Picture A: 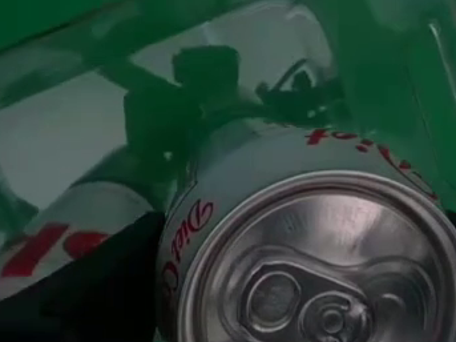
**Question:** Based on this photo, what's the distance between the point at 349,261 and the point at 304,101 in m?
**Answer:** 0.192 m

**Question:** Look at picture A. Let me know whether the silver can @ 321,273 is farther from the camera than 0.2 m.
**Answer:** no

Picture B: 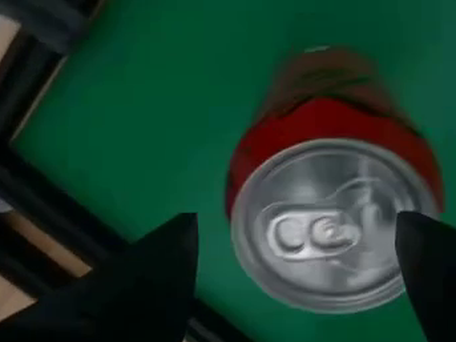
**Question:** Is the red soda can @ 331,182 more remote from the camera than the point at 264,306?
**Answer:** no

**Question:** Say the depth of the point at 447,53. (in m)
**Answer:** 0.206 m

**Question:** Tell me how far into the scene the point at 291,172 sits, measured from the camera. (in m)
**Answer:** 0.118 m

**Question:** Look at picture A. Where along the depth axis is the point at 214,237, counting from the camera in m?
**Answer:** 0.072 m

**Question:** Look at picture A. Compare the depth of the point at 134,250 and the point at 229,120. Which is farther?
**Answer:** the point at 229,120

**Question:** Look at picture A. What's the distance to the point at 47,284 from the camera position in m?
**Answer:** 0.071 m

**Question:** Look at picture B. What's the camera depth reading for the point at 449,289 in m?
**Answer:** 0.080 m

